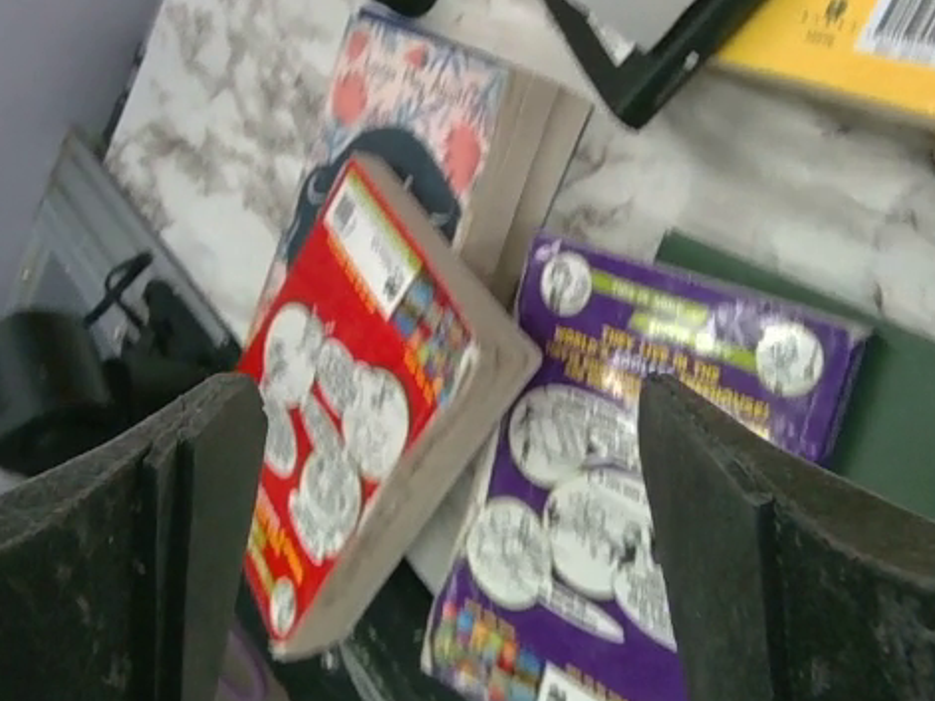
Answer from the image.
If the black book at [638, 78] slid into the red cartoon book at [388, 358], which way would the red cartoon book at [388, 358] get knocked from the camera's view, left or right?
Left
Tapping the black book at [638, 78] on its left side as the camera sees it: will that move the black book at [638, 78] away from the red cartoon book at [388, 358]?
Yes
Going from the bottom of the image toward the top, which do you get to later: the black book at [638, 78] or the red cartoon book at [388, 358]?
The black book
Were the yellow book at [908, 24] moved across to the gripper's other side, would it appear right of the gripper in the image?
No
